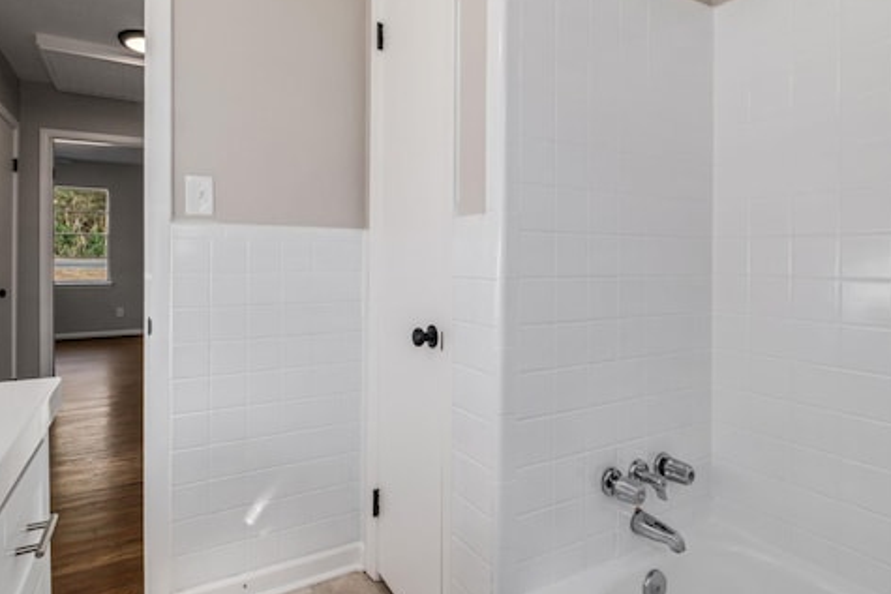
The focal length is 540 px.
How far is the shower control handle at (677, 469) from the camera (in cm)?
152.5
